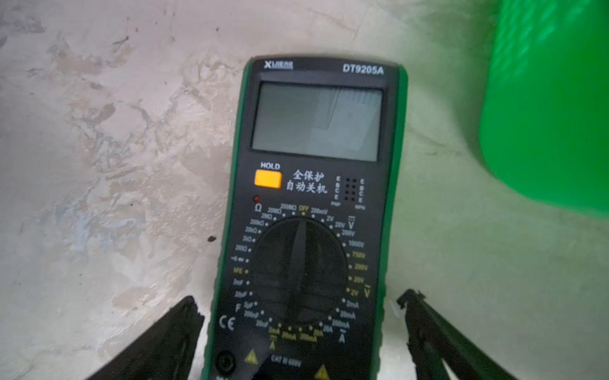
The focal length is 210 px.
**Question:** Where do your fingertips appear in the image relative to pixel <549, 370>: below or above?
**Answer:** Above

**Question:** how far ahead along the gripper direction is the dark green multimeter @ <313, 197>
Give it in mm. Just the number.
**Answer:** 27

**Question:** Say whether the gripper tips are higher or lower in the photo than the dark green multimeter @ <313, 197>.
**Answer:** Lower

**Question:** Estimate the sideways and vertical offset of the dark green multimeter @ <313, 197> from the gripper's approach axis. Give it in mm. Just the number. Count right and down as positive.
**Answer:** [5, -39]

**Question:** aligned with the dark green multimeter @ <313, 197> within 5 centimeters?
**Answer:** Yep

